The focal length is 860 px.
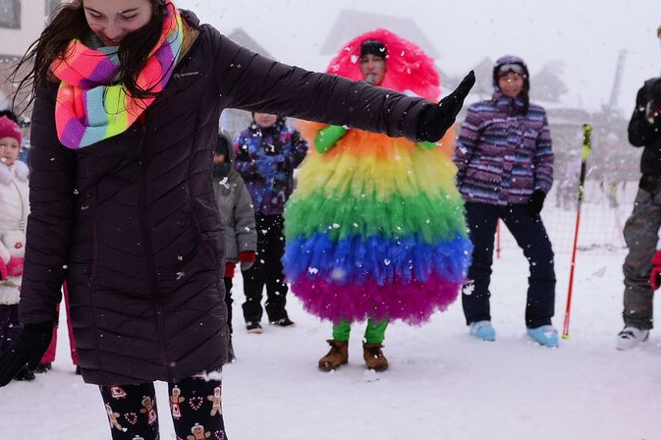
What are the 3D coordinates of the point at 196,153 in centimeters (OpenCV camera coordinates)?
(-37, -18, 233)

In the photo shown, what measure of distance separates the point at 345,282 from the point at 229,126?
2506 centimetres

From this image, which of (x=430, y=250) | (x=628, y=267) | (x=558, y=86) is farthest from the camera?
(x=558, y=86)

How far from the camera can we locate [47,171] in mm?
2298

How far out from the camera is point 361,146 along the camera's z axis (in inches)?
217

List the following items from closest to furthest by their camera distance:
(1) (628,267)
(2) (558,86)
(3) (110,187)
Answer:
(3) (110,187) → (1) (628,267) → (2) (558,86)

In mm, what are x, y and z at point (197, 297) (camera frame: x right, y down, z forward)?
(-361, 209, 2314)

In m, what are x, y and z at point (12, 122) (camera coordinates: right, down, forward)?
(-2.13, -0.66, 5.65)

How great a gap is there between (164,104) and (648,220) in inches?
195

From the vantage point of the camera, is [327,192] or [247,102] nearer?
[247,102]

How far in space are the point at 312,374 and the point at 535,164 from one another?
2.53m

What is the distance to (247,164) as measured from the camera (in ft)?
23.7

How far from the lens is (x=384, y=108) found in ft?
7.28

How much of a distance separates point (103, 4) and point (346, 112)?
2.25 feet

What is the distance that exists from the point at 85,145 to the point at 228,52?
1.54 feet

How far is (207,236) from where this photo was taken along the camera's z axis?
233cm

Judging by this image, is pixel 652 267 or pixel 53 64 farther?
pixel 652 267

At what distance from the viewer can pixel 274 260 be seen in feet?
24.2

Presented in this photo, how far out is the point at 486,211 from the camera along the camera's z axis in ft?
22.2

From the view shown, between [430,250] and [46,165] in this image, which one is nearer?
[46,165]

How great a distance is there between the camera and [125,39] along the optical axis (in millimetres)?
2234

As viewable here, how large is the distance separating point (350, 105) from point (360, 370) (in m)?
3.71

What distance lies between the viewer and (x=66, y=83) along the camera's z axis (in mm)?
2272
